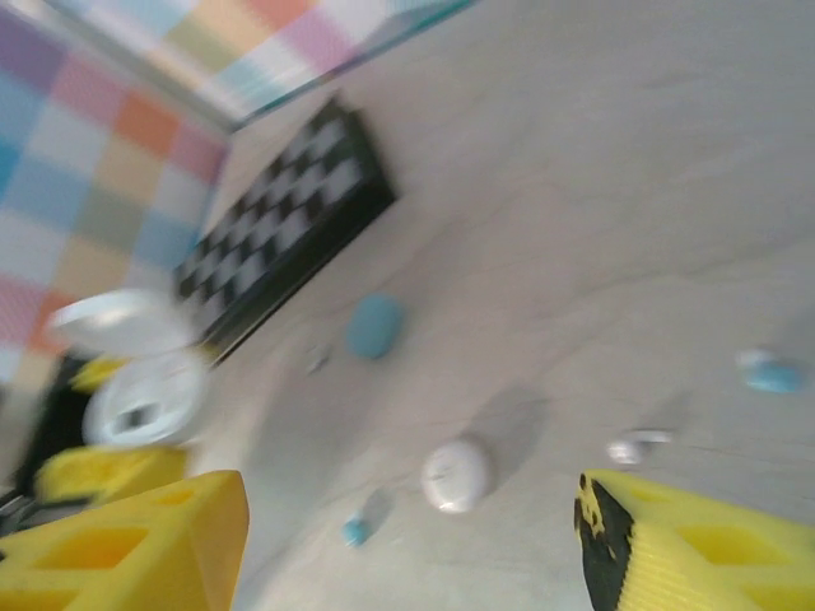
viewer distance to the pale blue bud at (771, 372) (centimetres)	26.5
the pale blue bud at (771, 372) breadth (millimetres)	20
